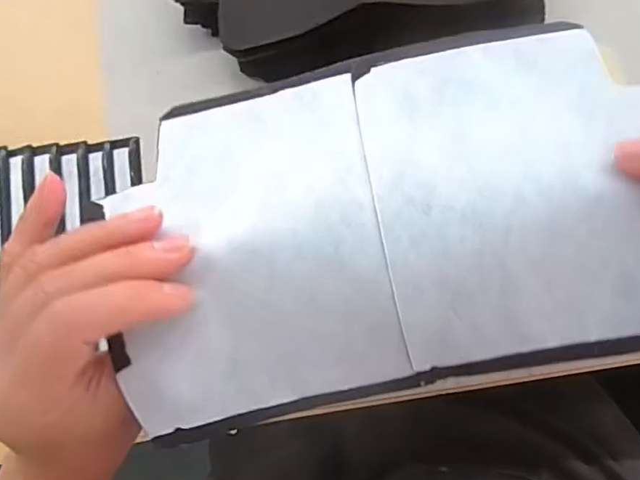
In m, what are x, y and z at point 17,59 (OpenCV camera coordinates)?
(-0.240, -0.144, 0.455)

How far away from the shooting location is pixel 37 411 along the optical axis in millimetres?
204

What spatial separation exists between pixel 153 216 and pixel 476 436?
34.0cm

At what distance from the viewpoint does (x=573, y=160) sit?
20.5 centimetres

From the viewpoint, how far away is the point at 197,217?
0.24 meters

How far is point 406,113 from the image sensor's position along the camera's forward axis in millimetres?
234

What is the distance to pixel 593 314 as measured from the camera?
20.4cm

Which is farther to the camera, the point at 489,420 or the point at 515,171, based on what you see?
the point at 489,420

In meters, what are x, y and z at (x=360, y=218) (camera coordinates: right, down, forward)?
(0.018, -0.009, 0.216)

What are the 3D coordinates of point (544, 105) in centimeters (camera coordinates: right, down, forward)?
(10.2, -6.1, 22.2)

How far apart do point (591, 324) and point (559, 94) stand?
0.10 meters

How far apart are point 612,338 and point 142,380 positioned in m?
0.20

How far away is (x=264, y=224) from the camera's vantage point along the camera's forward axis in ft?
0.74

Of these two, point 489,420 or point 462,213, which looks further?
point 489,420

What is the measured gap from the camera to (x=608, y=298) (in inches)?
7.94

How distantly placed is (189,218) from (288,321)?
0.06 meters

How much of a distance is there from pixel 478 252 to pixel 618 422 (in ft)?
1.05

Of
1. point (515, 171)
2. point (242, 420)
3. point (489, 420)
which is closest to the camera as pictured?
point (515, 171)

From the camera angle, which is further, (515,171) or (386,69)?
(386,69)

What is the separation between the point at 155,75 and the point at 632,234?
0.36 m

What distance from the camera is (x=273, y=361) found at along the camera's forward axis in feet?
0.74

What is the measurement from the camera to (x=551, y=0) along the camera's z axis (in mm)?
360

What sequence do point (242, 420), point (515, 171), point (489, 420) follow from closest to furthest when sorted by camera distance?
point (515, 171) → point (242, 420) → point (489, 420)
